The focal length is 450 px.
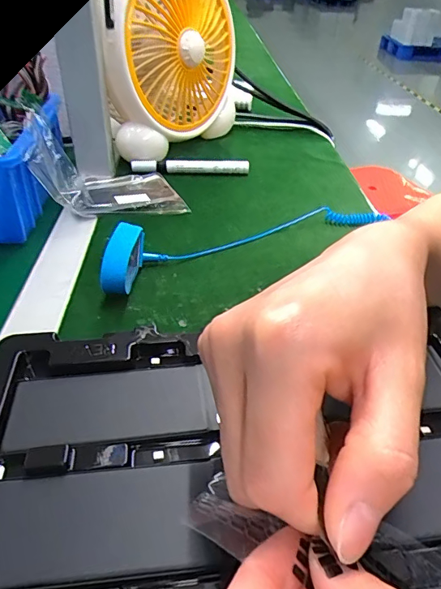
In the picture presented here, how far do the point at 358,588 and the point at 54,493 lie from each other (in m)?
0.129

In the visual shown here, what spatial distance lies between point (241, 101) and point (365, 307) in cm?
69.2

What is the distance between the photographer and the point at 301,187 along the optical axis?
0.540m

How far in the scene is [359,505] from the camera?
12.4cm

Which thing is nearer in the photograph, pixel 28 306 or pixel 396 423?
pixel 396 423

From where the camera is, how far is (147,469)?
198 millimetres

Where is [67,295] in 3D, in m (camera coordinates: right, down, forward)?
(-0.121, 0.001, 0.358)

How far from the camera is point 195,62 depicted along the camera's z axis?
1.836ft

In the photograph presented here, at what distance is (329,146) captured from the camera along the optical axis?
0.643 meters

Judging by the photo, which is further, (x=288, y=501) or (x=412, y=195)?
(x=412, y=195)

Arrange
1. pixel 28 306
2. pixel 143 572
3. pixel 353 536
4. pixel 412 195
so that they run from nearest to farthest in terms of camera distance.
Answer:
pixel 353 536 < pixel 143 572 < pixel 28 306 < pixel 412 195

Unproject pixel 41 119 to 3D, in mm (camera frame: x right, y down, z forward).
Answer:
(-170, -166, 429)

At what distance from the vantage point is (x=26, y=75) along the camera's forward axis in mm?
482

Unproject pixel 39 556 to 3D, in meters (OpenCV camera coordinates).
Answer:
(-0.068, 0.099, 0.170)

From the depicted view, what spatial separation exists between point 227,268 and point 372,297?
0.838ft

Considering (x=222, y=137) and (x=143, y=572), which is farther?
(x=222, y=137)

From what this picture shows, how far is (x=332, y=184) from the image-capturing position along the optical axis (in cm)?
54.0

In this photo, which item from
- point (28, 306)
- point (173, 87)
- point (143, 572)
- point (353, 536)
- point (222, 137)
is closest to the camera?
point (353, 536)

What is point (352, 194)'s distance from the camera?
1.718 ft

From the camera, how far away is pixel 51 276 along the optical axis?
375 millimetres

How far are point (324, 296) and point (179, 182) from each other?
1.413 ft

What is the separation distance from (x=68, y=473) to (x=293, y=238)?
31.7 centimetres

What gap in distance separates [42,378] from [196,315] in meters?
0.136
